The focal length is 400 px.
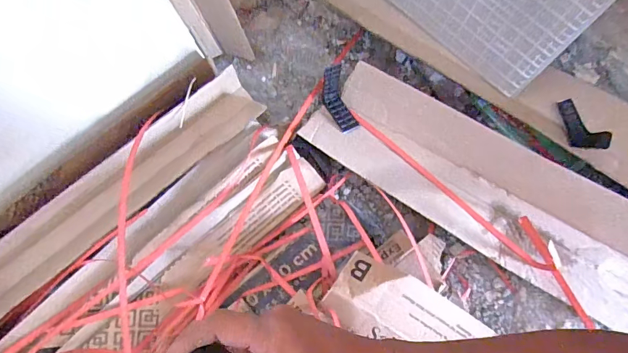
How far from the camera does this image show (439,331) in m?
0.497

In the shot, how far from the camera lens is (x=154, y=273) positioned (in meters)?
0.534

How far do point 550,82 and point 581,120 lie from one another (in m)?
0.071

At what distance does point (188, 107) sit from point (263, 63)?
0.512 ft

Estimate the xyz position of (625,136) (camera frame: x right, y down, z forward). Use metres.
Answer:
(0.424, -0.055, 0.536)

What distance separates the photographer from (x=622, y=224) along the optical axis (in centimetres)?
50.3

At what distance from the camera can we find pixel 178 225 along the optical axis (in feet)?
1.820

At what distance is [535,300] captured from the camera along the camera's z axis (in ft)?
1.742

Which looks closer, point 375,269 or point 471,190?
point 375,269

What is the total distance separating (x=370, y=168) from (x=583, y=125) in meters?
0.312

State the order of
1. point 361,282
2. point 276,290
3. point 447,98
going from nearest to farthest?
point 361,282, point 276,290, point 447,98

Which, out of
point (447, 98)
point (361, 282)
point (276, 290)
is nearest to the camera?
point (361, 282)

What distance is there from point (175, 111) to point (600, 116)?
58.7cm

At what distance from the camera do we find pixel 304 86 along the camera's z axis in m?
0.648

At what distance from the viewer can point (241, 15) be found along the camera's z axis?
0.679m

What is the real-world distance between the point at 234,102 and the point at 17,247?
13.66 inches

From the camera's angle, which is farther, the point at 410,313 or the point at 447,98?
the point at 447,98

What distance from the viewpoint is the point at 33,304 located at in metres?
0.528

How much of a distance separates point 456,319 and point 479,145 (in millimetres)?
236

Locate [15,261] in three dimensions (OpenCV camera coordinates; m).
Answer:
(-0.405, 0.115, 0.562)

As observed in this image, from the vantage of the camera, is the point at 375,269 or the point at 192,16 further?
the point at 192,16

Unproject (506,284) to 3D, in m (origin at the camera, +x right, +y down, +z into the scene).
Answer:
(0.263, 0.148, 0.542)

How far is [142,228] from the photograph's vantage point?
1.815ft
